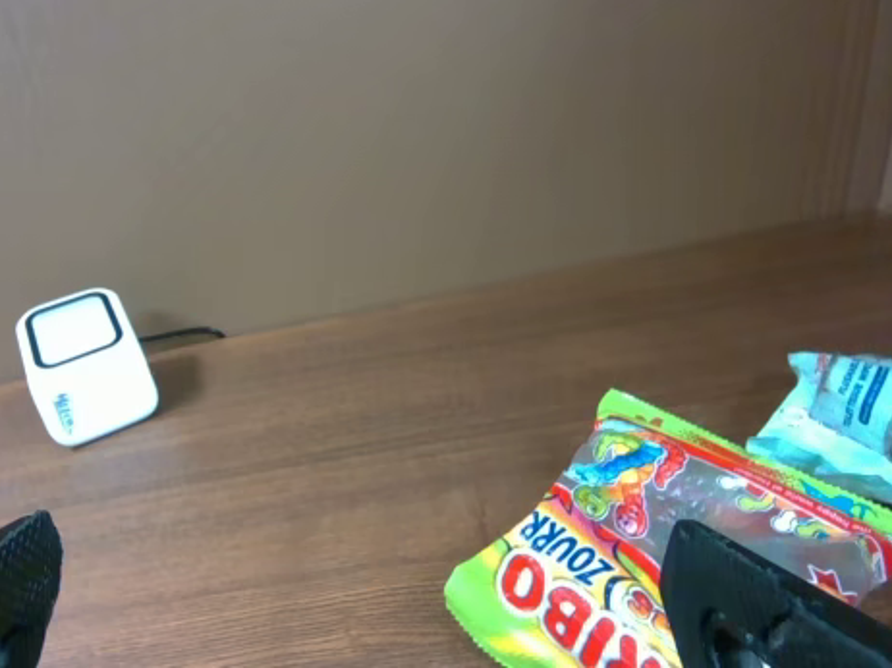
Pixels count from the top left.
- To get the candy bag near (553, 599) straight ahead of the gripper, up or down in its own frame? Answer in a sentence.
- For pointing at the candy bag near (553, 599), the required vertical shift in the tool frame is down.
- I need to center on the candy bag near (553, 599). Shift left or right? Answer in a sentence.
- The side of the gripper that the candy bag near (553, 599) is on is the right.
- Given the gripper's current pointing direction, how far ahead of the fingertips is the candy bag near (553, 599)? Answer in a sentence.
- Ignoring sideways offset, the candy bag near (553, 599) is ahead of the fingertips along the approach axis by 10.7 cm.
